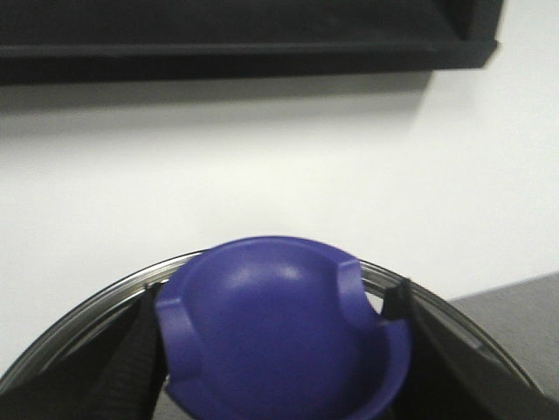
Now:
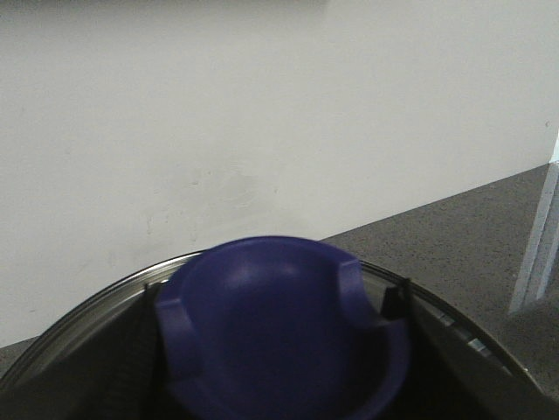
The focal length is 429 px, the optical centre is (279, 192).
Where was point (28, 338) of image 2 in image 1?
hidden
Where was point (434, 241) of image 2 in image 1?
[498, 326]
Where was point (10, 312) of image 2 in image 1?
hidden
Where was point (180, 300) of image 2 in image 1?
on the gripper
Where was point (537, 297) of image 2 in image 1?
out of view
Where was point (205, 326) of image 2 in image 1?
on the gripper
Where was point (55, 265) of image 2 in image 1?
hidden
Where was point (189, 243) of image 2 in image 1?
hidden
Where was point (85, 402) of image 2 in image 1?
on the gripper
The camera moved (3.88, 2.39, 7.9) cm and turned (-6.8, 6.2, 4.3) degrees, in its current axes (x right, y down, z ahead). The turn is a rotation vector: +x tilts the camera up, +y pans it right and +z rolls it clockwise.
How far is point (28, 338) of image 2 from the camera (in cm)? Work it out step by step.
In image 1: hidden, so can't triangulate
Depth ≈ 36.1 cm
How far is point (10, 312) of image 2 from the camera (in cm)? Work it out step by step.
In image 1: hidden, so can't triangulate
Depth ≈ 34.7 cm
